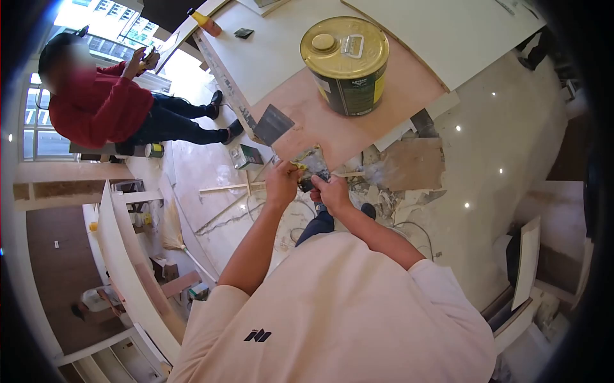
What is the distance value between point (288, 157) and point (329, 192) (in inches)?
6.14

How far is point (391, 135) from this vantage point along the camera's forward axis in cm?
112.9

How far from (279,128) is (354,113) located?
0.21m

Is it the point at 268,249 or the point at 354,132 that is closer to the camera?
the point at 268,249

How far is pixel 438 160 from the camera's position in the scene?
3.498 ft

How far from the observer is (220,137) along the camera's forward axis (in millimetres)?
1330

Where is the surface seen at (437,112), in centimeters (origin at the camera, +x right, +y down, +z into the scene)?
(95.0, -55.7, 103.2)

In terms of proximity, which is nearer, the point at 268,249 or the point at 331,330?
the point at 331,330

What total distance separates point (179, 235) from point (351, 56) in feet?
7.15

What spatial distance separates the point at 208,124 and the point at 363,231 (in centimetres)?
166.6

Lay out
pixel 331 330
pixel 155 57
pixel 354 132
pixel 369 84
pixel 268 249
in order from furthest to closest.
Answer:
pixel 155 57 → pixel 354 132 → pixel 268 249 → pixel 369 84 → pixel 331 330

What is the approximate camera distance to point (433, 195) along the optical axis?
111.1 centimetres

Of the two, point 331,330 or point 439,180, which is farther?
point 439,180

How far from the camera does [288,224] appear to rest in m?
1.36

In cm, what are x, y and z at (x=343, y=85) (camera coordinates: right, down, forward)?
(7.6, -19.0, 30.3)

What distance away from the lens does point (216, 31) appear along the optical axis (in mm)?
581

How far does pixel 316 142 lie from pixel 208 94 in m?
1.67

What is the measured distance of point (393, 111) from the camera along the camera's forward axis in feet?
1.42

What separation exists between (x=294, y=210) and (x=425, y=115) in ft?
3.73

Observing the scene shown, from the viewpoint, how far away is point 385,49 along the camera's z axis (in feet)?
0.83

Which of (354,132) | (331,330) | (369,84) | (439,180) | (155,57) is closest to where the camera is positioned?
(331,330)

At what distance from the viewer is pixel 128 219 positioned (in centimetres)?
131.9

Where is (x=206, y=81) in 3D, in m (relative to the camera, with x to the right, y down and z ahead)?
(-0.984, -1.171, 1.651)
